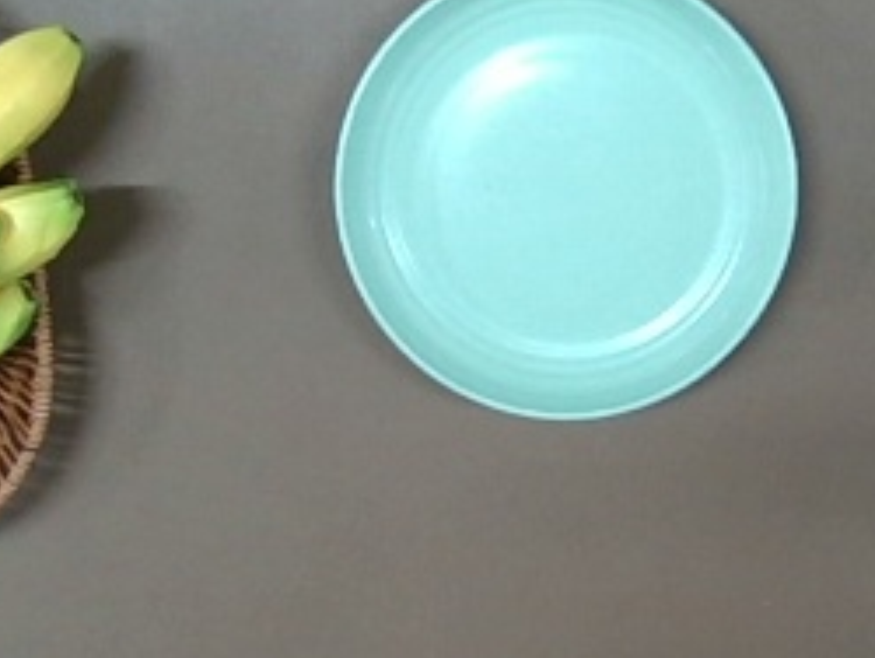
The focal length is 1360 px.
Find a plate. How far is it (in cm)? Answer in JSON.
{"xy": [568, 159], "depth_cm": 60.1}
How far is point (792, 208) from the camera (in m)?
0.582
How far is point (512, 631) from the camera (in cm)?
65.6
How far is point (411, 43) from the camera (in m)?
0.578
